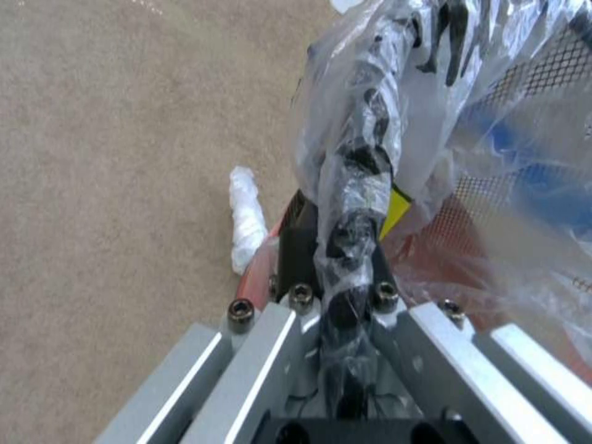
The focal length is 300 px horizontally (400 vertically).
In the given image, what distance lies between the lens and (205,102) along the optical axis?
549mm

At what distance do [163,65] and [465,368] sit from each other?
0.594 m

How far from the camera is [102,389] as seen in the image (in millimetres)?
365

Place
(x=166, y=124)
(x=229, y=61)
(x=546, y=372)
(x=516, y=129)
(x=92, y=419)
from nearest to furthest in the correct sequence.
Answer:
(x=546, y=372)
(x=516, y=129)
(x=92, y=419)
(x=166, y=124)
(x=229, y=61)

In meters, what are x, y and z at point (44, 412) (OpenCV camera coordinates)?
(-0.286, 0.161, 0.339)

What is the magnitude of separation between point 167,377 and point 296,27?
73.4cm

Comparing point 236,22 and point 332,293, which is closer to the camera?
point 332,293

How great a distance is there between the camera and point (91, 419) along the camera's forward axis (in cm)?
35.2

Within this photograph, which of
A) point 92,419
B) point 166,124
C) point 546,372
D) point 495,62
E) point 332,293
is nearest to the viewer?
point 546,372

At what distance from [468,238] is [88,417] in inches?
16.55

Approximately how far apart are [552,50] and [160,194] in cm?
46.2

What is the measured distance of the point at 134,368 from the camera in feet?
1.259

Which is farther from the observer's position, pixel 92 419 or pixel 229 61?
pixel 229 61

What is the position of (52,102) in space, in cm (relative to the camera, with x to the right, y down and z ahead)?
(-36.4, -13.3, 44.6)

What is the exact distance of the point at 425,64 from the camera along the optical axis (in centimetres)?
10.5

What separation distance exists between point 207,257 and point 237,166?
11.6cm

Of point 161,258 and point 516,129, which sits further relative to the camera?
point 161,258

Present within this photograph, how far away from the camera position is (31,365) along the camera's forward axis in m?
0.347

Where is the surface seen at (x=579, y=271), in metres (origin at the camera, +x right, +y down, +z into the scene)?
(0.162, 0.021, 0.175)

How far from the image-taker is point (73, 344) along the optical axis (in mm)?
367

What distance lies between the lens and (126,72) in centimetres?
50.7

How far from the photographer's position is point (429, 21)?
0.327 feet

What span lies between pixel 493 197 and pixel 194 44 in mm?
563
